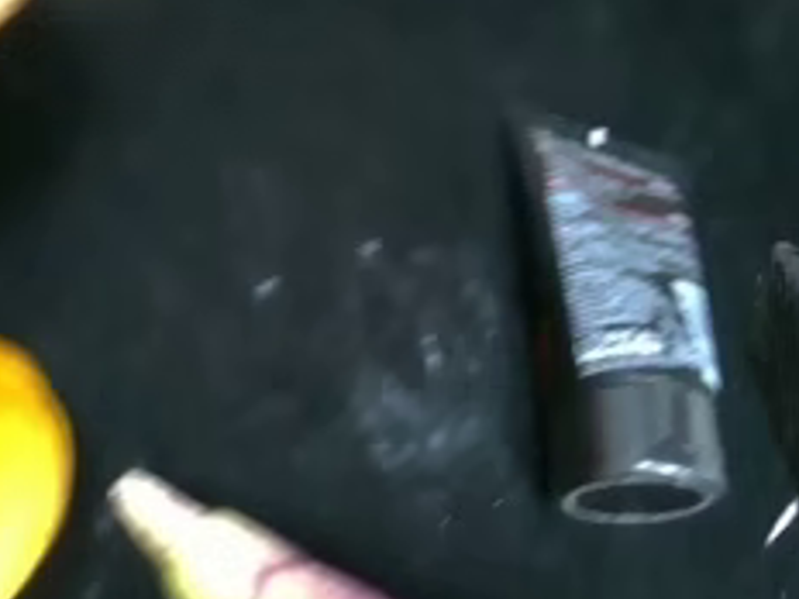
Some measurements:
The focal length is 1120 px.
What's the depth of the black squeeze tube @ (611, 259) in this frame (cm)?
32.8 centimeters
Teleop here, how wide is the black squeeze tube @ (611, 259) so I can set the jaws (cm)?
5.0 centimeters
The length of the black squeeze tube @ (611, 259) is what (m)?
0.130 meters
